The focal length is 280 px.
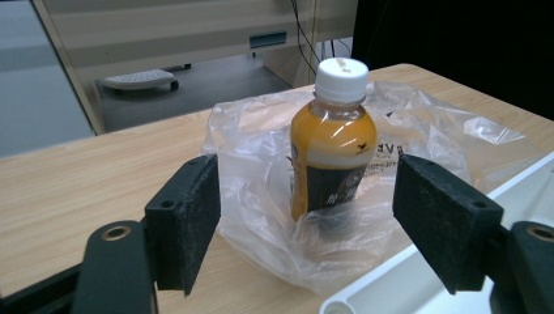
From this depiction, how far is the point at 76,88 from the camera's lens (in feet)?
3.819

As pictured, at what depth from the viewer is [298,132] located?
0.183 m

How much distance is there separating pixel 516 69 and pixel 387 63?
1.780 ft

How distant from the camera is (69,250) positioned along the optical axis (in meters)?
0.254

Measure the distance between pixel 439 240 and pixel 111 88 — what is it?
83.23 inches

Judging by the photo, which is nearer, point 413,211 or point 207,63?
point 413,211

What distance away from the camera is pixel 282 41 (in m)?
1.515

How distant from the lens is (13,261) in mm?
246

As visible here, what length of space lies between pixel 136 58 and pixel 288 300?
1295mm

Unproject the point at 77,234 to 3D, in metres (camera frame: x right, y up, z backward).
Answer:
(-0.190, -0.074, -0.267)

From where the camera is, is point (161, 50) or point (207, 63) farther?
point (207, 63)

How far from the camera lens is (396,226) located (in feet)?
0.580

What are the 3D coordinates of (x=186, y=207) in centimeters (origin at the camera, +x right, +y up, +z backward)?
(-2.3, -1.3, -7.1)

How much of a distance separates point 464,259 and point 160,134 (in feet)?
1.301

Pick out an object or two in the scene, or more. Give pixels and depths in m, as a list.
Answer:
- bottle (333, 144): 0.172 m

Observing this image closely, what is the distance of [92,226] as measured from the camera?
0.899 ft

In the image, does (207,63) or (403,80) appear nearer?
(403,80)

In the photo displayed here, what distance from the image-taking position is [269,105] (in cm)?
31.0
